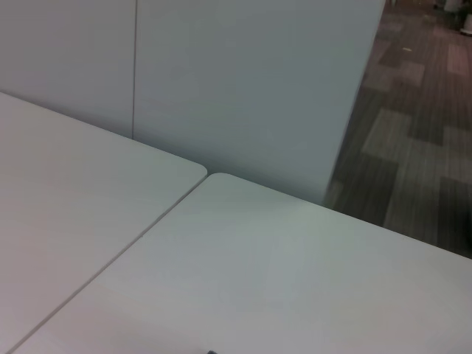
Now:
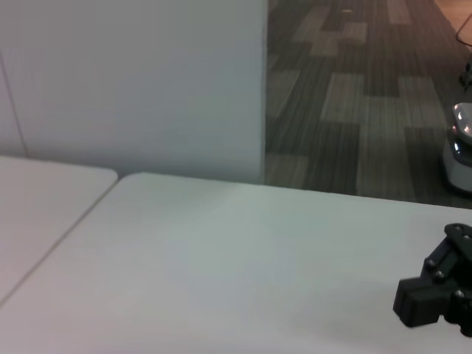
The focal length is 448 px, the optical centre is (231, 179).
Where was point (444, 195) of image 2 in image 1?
[465, 249]
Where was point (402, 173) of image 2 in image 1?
[430, 220]
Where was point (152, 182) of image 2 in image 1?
[235, 184]
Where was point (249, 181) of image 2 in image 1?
[313, 201]
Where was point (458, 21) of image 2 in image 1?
out of view
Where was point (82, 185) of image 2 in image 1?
[180, 173]
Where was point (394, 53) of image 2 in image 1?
[445, 102]
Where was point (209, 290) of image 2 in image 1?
[280, 281]
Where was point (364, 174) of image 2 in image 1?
[394, 212]
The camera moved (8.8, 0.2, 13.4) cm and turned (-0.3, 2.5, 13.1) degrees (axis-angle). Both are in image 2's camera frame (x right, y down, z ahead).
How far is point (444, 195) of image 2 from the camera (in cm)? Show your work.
Same point in image 1: (465, 249)
Lens distortion: small
Without the rotation = (465, 249) rotated by (0.3, -2.5, -13.1) degrees = (450, 194)
Shift in x = 450 - 444 = 6 px, too small to triangulate
Depth by eye ≈ 185.7 cm
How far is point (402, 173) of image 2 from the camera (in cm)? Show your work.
Same point in image 1: (430, 220)
Lens distortion: small
Without the rotation = (430, 220) rotated by (0.3, -2.5, -13.1) degrees = (411, 174)
Shift in x = 411 - 402 = 9 px, too small to triangulate
Depth by eye ≈ 201.9 cm
